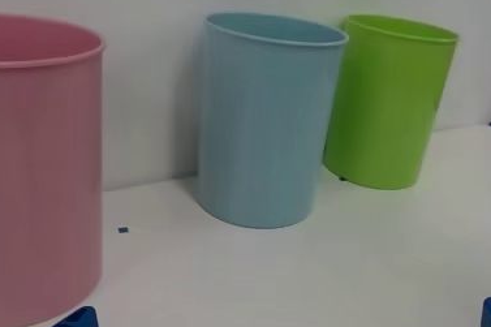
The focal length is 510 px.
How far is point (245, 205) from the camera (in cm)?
60.3
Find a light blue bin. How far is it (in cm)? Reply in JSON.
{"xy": [267, 99], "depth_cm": 54.3}
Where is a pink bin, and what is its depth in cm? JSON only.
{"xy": [42, 97], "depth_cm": 35.3}
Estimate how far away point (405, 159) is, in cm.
74.4
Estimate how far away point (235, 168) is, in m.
0.58
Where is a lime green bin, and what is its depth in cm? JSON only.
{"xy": [388, 90], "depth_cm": 69.4}
